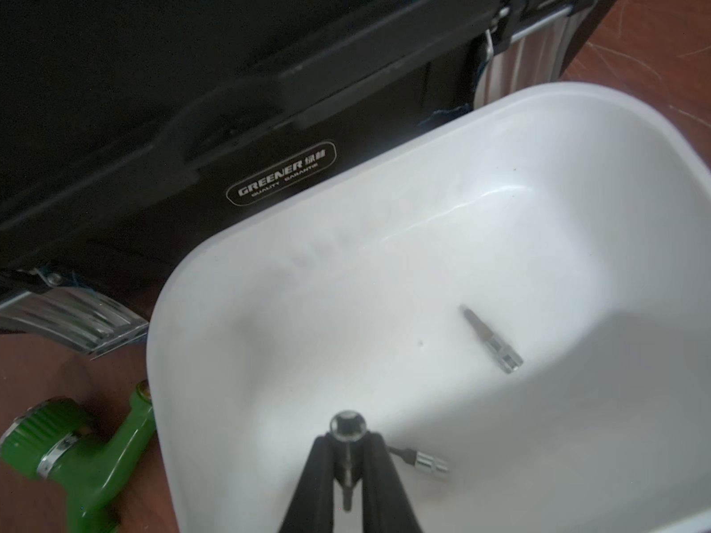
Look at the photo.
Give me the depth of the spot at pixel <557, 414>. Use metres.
That's 0.16 m.
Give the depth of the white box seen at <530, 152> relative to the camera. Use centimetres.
Roughly 18 cm from the viewpoint.
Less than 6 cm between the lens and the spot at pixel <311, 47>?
No.
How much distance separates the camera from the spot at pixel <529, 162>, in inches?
Somewhere near 7 in.
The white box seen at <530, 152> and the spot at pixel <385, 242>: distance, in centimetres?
It comes to 10 cm.
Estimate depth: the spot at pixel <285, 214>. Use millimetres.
The spot at pixel <285, 214> sits about 153 mm away.
